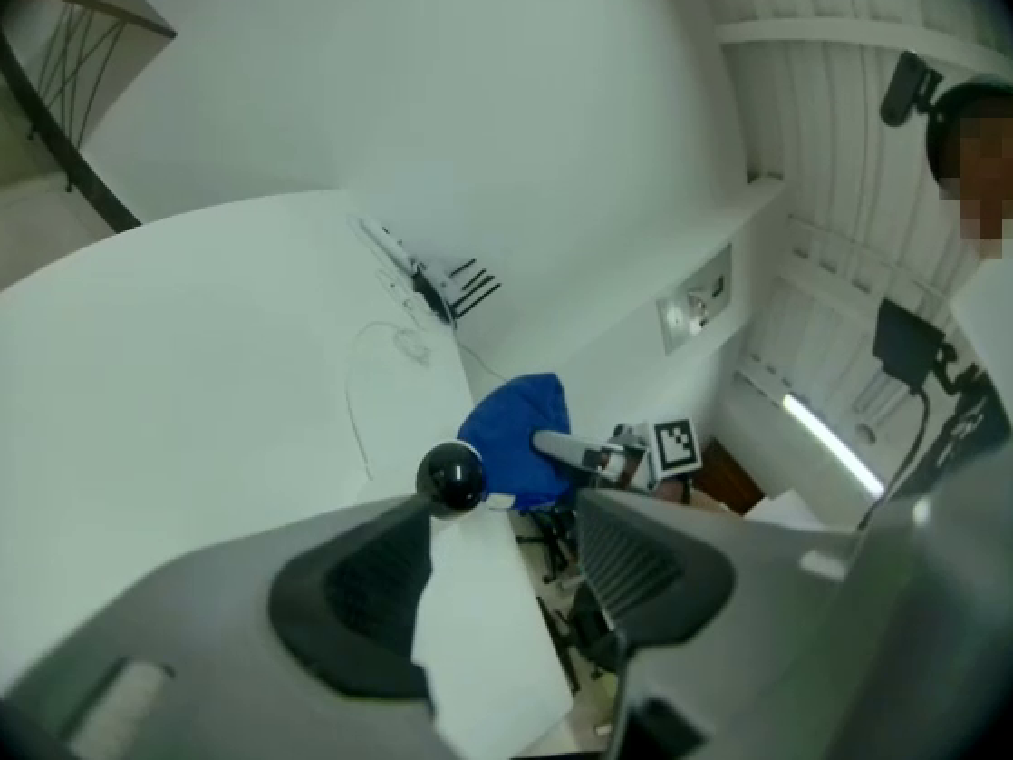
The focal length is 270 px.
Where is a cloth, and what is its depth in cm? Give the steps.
Pixel: (515, 439)
Edge pixels: (506, 383), (529, 509)
Span in pixels = √((529 - 506)² + (509 - 383)²) = 128 px
Real span ≈ 13.8 cm
Distance from the camera = focal length · real span / span in pixels = 270 · 13.8 / 128 = 29.1 cm
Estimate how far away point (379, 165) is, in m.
0.748
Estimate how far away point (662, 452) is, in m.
0.260
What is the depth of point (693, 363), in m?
1.564
